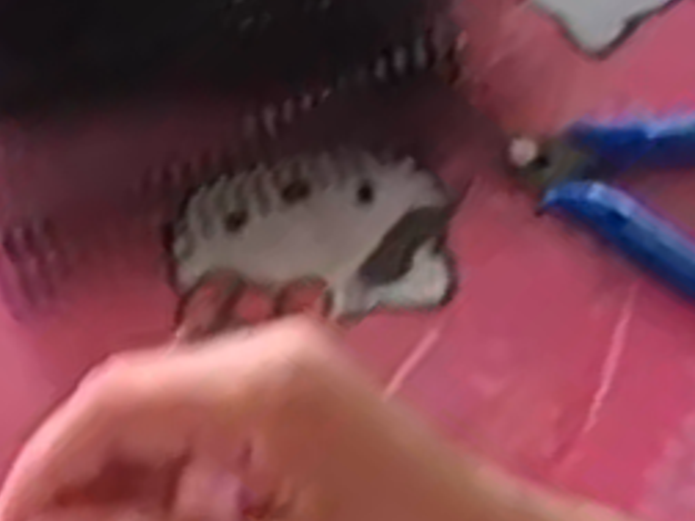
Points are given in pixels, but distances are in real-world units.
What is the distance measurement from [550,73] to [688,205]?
0.068m

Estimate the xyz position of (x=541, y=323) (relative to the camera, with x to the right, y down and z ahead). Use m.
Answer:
(0.055, 0.018, 0.551)

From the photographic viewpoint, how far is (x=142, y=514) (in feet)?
1.347

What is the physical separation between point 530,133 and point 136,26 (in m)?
0.124

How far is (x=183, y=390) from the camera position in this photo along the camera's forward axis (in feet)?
1.339

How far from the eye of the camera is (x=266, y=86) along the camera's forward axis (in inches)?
22.71

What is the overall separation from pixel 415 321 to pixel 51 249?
108 mm

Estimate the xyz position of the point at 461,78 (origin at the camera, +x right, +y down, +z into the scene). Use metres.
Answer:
(0.035, -0.055, 0.586)

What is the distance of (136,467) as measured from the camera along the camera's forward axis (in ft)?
1.365

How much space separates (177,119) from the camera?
0.575 m

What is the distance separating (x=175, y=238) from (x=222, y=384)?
0.159 meters

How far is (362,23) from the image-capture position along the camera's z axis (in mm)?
582

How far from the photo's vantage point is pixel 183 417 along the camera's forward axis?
1.339 feet

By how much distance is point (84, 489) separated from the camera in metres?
0.418

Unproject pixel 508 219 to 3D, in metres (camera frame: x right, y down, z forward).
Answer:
(0.047, -0.012, 0.564)

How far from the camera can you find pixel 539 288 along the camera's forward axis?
555 millimetres
